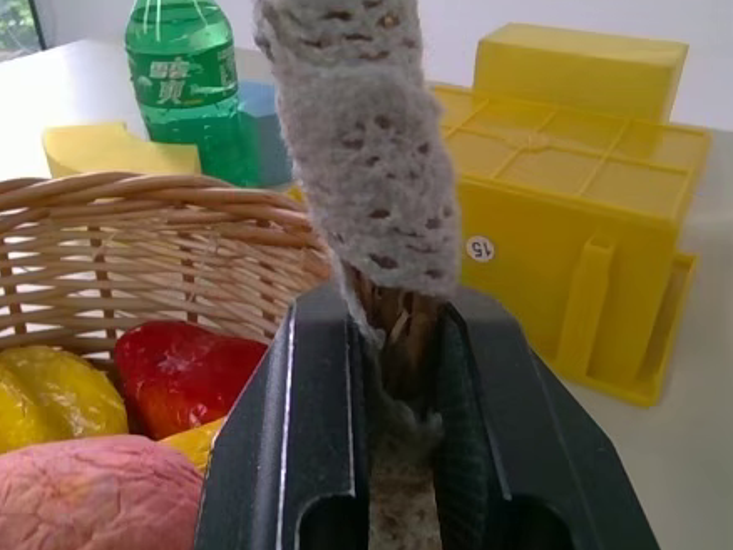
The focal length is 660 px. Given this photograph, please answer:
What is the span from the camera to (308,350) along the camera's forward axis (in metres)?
0.070

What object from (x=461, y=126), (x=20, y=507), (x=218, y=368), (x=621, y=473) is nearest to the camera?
(x=621, y=473)

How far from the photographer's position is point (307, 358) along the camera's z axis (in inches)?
2.69

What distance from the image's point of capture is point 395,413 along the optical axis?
7.6 centimetres

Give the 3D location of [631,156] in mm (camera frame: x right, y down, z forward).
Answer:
(114, -52, 293)

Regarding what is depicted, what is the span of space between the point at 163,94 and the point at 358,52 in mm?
327

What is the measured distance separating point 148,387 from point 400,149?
0.178m

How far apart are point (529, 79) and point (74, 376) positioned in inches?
10.39

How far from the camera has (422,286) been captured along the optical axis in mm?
73

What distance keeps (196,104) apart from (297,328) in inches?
12.81

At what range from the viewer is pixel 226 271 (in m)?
0.237

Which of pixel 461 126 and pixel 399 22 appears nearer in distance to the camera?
pixel 399 22

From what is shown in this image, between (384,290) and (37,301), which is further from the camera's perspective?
(37,301)

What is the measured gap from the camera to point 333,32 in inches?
2.63

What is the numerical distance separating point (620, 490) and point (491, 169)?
0.229 meters

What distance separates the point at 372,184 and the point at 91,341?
0.210 meters

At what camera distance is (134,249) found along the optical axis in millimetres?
237

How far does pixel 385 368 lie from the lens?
0.077m

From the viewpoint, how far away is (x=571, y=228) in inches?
10.21

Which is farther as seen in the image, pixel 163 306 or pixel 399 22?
pixel 163 306

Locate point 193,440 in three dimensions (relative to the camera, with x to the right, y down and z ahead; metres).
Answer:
(-0.049, 0.047, 0.183)

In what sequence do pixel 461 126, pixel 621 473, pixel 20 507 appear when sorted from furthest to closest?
pixel 461 126 > pixel 20 507 > pixel 621 473

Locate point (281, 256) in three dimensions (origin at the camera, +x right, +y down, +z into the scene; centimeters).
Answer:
(-2.9, -0.6, 22.5)
